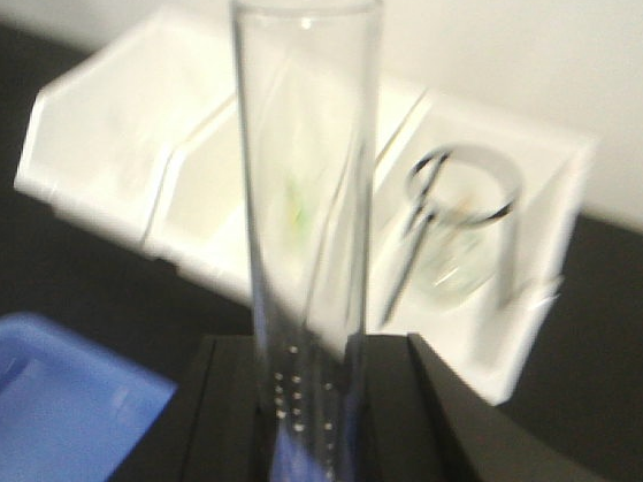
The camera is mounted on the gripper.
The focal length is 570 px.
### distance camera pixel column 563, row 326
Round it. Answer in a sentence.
Pixel column 563, row 326 lies at roughly 20in from the camera.

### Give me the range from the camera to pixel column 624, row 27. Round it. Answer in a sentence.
From the viewpoint of this photo, pixel column 624, row 27 is 19in away.

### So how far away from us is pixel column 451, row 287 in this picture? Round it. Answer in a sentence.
Pixel column 451, row 287 sits 19in from the camera.

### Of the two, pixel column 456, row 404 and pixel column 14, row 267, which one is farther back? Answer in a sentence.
Of pixel column 456, row 404 and pixel column 14, row 267, the camera is farther from pixel column 14, row 267.

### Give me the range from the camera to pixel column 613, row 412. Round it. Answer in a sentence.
The estimated depth of pixel column 613, row 412 from the camera is 18in.

